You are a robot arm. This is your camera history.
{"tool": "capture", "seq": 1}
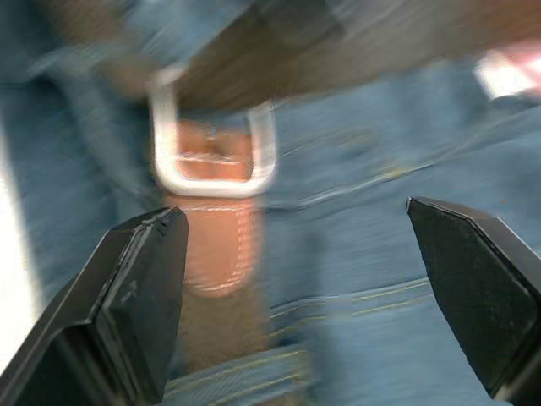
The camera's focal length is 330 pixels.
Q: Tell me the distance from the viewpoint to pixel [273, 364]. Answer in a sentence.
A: The depth of pixel [273, 364] is 12.9 cm.
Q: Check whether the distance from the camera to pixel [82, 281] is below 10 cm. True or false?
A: True
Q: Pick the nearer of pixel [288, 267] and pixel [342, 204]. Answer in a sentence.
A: Of pixel [342, 204] and pixel [288, 267], the one nearer the lens is pixel [288, 267].
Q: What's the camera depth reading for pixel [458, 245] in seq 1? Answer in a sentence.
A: The camera sees pixel [458, 245] in seq 1 at a depth of 7.7 cm.
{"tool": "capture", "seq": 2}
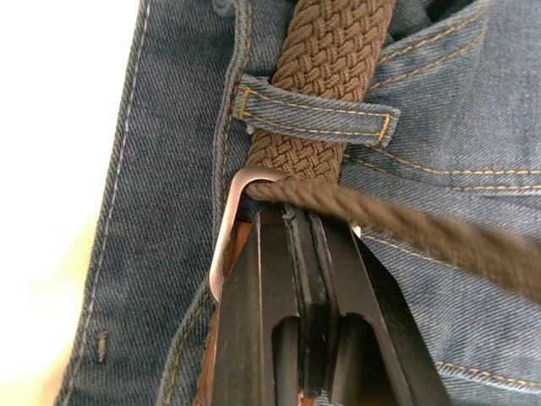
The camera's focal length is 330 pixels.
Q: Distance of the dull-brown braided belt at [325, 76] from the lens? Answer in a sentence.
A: From the lens, the dull-brown braided belt at [325, 76] is about 9.3 cm away.
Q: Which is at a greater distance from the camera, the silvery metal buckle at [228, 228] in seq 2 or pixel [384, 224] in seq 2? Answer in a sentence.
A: From the camera's viewpoint, the farther of the silvery metal buckle at [228, 228] in seq 2 and pixel [384, 224] in seq 2 is the silvery metal buckle at [228, 228] in seq 2.
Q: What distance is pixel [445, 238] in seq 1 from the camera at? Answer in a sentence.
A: The camera is separated from pixel [445, 238] in seq 1 by 8.2 cm.
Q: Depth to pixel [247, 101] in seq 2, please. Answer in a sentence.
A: The estimated depth of pixel [247, 101] in seq 2 from the camera is 9.6 cm.
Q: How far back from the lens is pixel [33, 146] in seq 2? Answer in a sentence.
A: From where the picture was taken, pixel [33, 146] in seq 2 is about 11.0 cm away.
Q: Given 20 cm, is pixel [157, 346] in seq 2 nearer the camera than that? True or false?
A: True
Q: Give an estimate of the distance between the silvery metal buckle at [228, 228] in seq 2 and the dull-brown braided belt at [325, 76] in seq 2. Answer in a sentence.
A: The actual distance between the silvery metal buckle at [228, 228] in seq 2 and the dull-brown braided belt at [325, 76] in seq 2 is close to 5.0 cm.
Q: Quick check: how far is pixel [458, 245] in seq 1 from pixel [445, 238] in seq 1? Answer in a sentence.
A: A straight line from pixel [458, 245] in seq 1 to pixel [445, 238] in seq 1 would be 0.6 cm long.
